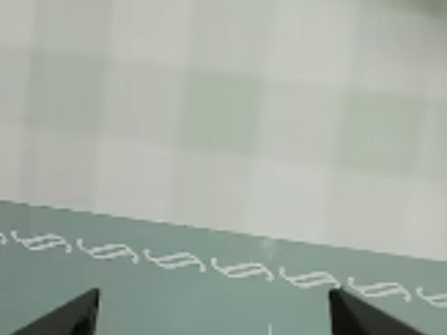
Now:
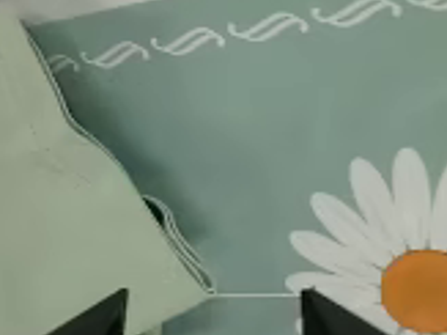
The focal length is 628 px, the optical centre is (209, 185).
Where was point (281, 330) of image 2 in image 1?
out of view
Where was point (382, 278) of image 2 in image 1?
out of view
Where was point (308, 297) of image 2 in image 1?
on the gripper
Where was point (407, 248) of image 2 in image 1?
out of view
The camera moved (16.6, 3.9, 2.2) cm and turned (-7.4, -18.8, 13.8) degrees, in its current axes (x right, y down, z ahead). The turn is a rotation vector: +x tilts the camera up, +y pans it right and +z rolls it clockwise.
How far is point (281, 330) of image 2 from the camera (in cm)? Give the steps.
Match in image 1: out of view, so can't triangulate
Depth ≈ 29.4 cm
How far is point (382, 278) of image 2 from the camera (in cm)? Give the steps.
Match in image 1: out of view, so can't triangulate
Depth ≈ 27.0 cm
